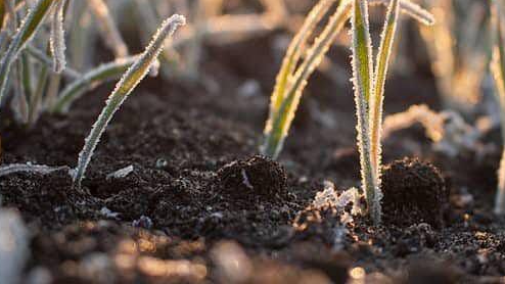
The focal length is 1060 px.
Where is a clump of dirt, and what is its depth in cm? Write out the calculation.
Position in the image: (253, 178)
Edge pixels: (217, 177), (285, 180)
Apparent size = √((285 − 217)² + (180 − 177)²) = 68 px
Actual size ≈ 2.2 cm
Depth = focal length × actual size ÷ apparent size = 1060 × 2.2 ÷ 68 = 34.3 cm
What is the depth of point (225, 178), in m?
0.34
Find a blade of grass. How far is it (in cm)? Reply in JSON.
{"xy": [380, 95], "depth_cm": 33.5}
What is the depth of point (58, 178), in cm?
32.1
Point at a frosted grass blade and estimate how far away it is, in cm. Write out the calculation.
Position in the image: (125, 92)
Edge pixels: (74, 182), (176, 14)
Apparent size = √((176 − 74)² + (182 − 14)²) = 197 px
Actual size ≈ 6.1 cm
Depth = focal length × actual size ÷ apparent size = 1060 × 6.1 ÷ 197 = 32.8 cm
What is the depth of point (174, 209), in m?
0.32
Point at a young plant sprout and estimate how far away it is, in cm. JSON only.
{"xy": [371, 81], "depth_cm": 33.5}
